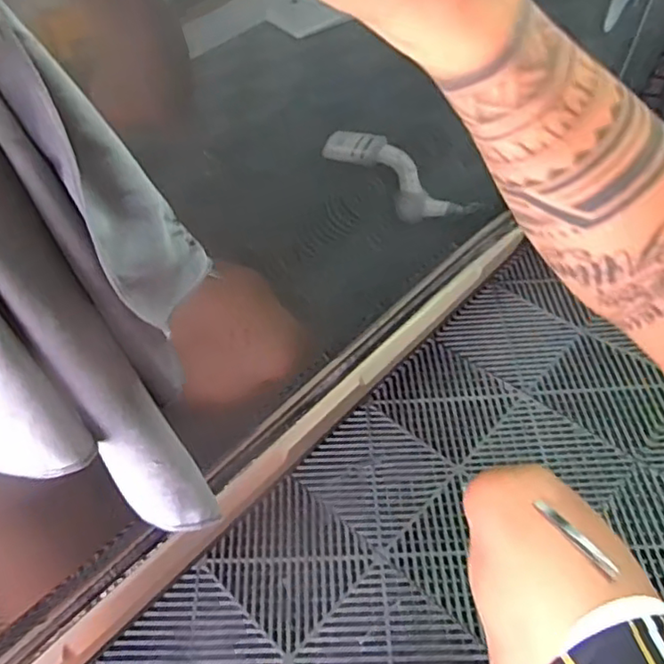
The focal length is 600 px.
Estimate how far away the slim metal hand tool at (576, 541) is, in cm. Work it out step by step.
Edges: (538, 500), (618, 578)
Real size across the line of sight ≈ 10.5 cm
Size in the image = √((618 − 538)² + (578 − 500)²) = 112 px
Distance = focal length × real size ÷ size in the image = 600 × 10.5 ÷ 112 = 56.2 cm
